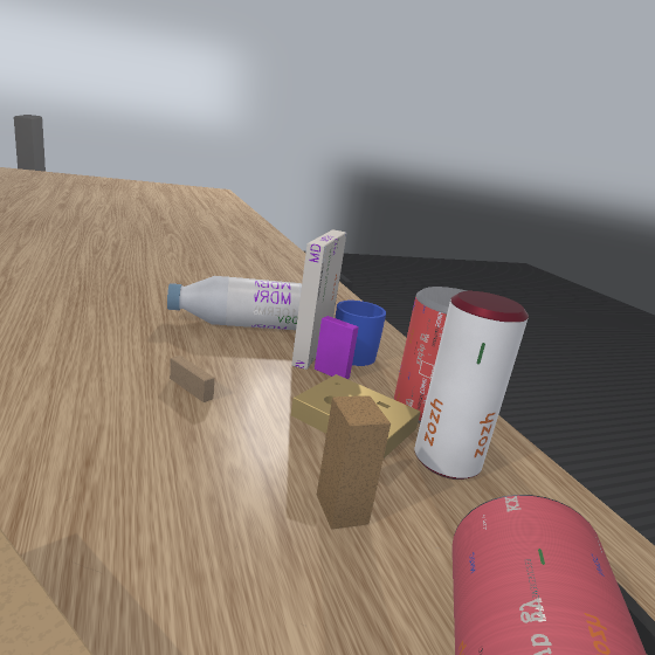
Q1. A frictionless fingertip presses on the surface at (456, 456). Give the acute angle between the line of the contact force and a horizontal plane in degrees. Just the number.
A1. 0

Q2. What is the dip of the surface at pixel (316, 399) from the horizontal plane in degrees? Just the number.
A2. 0

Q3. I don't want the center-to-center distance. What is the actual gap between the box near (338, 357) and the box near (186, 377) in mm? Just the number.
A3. 119

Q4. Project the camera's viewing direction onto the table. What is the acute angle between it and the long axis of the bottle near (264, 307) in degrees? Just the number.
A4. 78

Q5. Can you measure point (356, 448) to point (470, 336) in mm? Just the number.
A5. 111

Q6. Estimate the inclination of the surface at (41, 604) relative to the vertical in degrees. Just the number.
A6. 90

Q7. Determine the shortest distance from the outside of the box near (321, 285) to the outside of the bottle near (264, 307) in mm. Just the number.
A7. 7

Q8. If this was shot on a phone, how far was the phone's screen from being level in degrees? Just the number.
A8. 69

